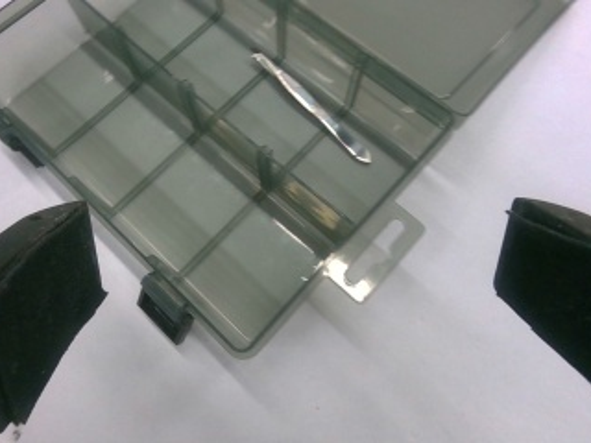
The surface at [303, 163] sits 0.21 metres from the camera.
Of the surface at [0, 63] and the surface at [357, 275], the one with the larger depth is the surface at [0, 63].
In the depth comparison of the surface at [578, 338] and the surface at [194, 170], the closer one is the surface at [578, 338].
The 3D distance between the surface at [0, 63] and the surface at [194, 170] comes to 0.14 metres.
